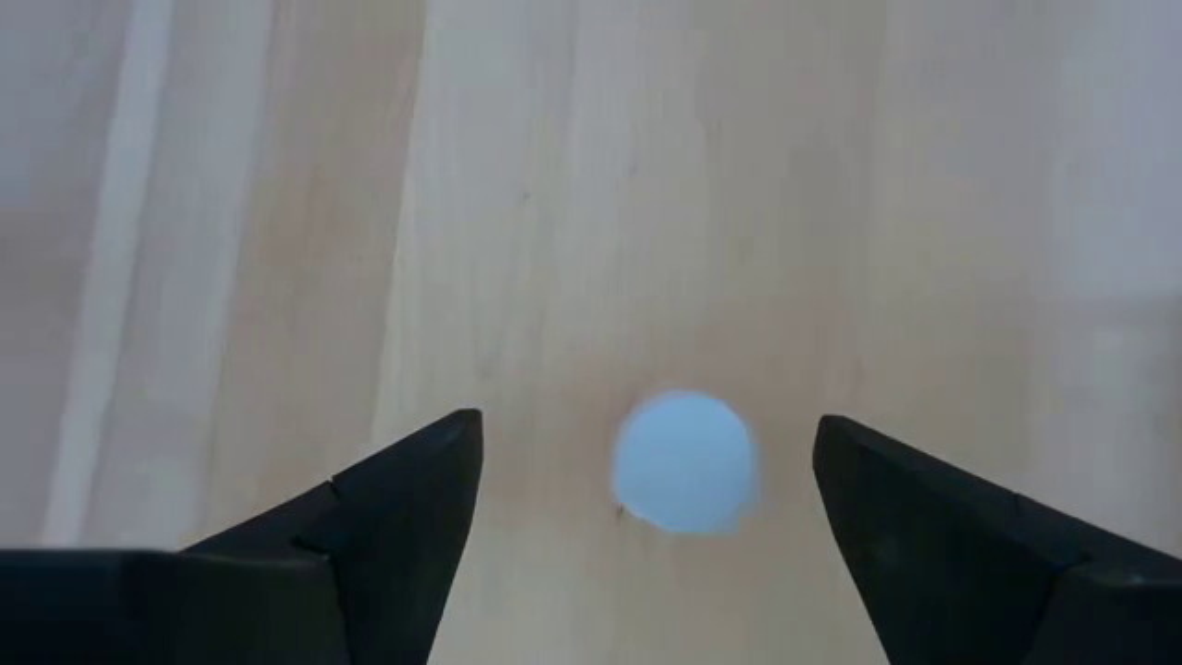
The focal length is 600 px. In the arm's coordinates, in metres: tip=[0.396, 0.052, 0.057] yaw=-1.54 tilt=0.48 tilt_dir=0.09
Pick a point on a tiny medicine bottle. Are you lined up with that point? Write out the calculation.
Tiny medicine bottle: at (684, 462)
Going straight down, the gripper lands at: (651, 442)
Gap right in the picture ~ 0.006 m
Gap up in the picture ~ -0.003 m
Picture right, in the arm's axes = (cos(yaw), sin(yaw)) = (cos(-1.54), sin(-1.54)) = (0.031, -1.000)
Picture up, in the arm's axes = (-sin(yaw), cos(yaw)) = (1.000, 0.031)
Move = gap right * picture right + gap up * picture up = 0.006 * (0.031, -1.000) + (-0.003) * (1.000, 0.031) = (-0.003, -0.006) m
Goal = tip + move = (0.396, 0.052) + (-0.003, -0.006) = (0.393, 0.046) m
Length of the move = sqrt((-0.003)**2 + (-0.006)**2) = 0.007 m
Lined up (within 0.02 m)? 0.007 < 0.02, so yes
